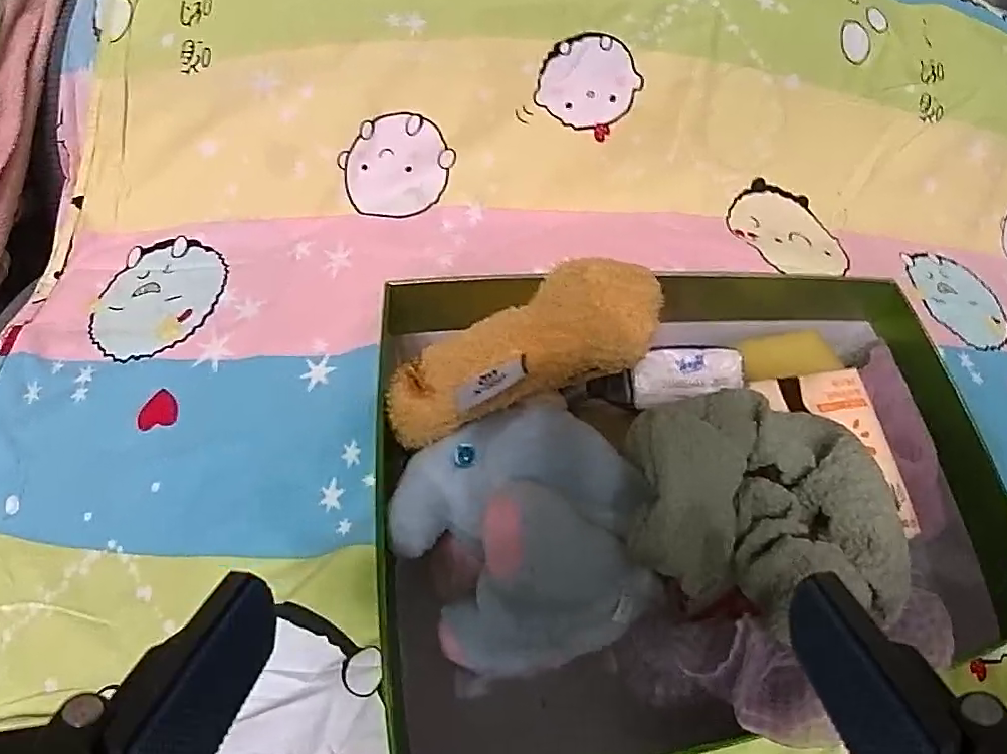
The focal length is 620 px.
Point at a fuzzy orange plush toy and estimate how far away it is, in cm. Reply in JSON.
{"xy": [529, 349], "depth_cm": 18.6}
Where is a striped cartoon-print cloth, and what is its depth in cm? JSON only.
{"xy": [539, 129], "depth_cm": 38.6}
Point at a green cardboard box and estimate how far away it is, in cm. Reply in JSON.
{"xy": [393, 550], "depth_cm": 20.0}
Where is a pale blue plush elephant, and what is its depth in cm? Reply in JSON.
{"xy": [529, 540], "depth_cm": 16.9}
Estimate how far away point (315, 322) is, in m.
0.335
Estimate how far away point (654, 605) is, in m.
0.186
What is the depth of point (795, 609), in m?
0.104
